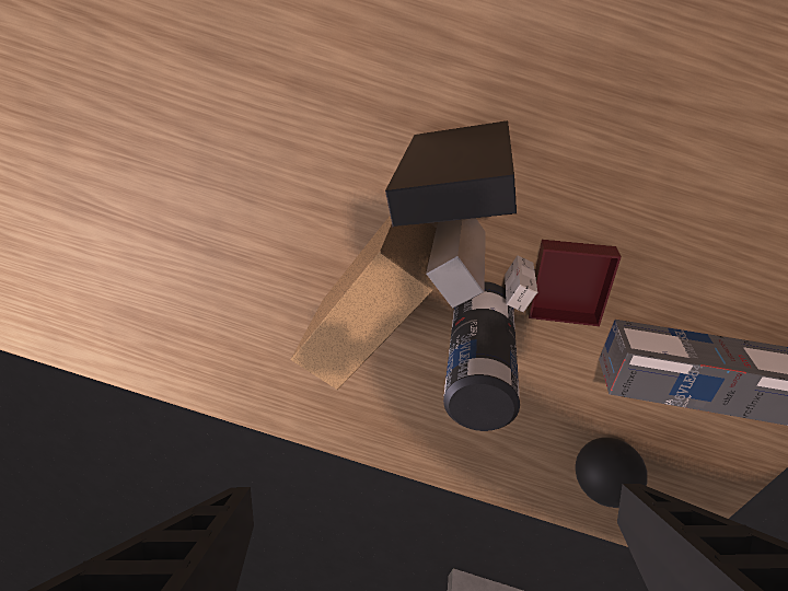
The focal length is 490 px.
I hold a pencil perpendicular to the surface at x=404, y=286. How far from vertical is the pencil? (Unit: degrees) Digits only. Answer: 0
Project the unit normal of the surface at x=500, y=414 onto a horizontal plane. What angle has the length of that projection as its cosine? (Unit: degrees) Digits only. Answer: 90
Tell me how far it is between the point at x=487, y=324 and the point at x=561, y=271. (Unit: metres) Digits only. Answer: 0.09
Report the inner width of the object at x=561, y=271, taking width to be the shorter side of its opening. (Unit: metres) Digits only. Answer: 0.06
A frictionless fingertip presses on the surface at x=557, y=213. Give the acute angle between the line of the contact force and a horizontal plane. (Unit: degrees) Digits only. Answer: 90
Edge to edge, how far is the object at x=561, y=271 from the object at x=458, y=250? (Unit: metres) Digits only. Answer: 0.05
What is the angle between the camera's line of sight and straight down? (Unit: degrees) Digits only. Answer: 34
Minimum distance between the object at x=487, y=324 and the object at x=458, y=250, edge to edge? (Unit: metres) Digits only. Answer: 0.04
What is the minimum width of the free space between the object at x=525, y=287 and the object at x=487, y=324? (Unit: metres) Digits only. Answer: 0.01
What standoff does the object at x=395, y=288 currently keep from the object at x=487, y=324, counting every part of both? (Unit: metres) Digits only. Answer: 0.05
